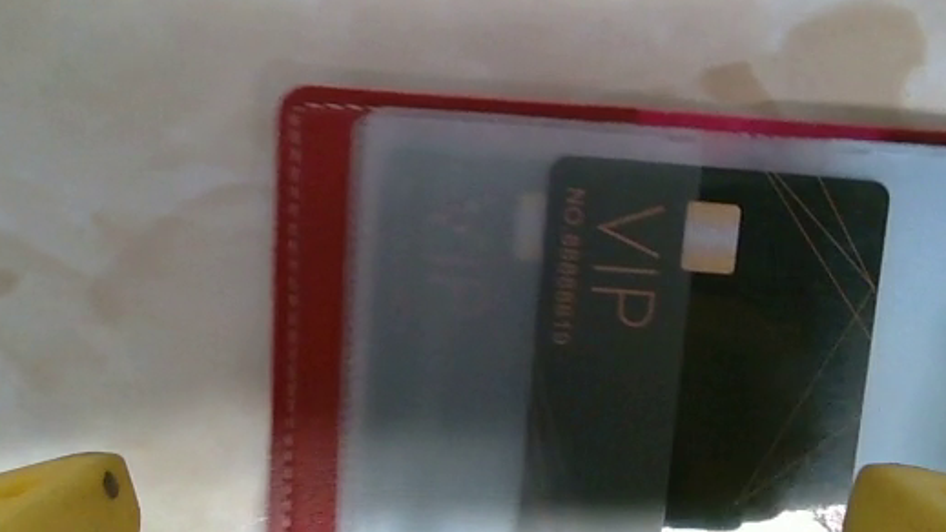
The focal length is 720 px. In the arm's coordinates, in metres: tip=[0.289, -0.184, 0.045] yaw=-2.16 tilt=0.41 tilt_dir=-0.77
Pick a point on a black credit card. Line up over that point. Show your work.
Black credit card: pixel (717, 339)
Spot straight below the gripper: (478, 425)
Offset right in the picture: about 0.039 m
Offset up in the picture: about 0.015 m
Picture right, in the arm's axes = (cos(yaw), sin(yaw)) = (cos(-2.16), sin(-2.16)) = (-0.556, -0.831)
Picture up, in the arm's axes = (-sin(yaw), cos(yaw)) = (0.831, -0.556)
Move = offset right * picture right + offset up * picture up = 0.039 * (-0.556, -0.831) + 0.015 * (0.831, -0.556) = (-0.009, -0.041) m
Goal = tip + move = (0.289, -0.184) + (-0.009, -0.041) = (0.280, -0.225) m
Distance to move = sqrt((-0.009)^2 + (-0.041)^2) = 0.042 m
Lined up before moving (within 0.02 m)? 0.042 >= 0.02, so no
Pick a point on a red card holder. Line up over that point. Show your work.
Red card holder: pixel (307, 394)
Spot straight below the gripper: (478, 425)
Offset right in the picture: about -0.029 m
Offset up in the picture: about 0.004 m
Picture right, in the arm's axes = (cos(yaw), sin(yaw)) = (cos(-2.16), sin(-2.16)) = (-0.556, -0.831)
Picture up, in the arm's axes = (-sin(yaw), cos(yaw)) = (0.831, -0.556)
Move = offset right * picture right + offset up * picture up = -0.029 * (-0.556, -0.831) + 0.004 * (0.831, -0.556) = (0.019, 0.022) m
Goal = tip + move = (0.289, -0.184) + (0.019, 0.022) = (0.308, -0.162) m
Distance to move = sqrt(0.019^2 + 0.022^2) = 0.029 m
Lined up before moving (within 0.02 m)? 0.029 >= 0.02, so no
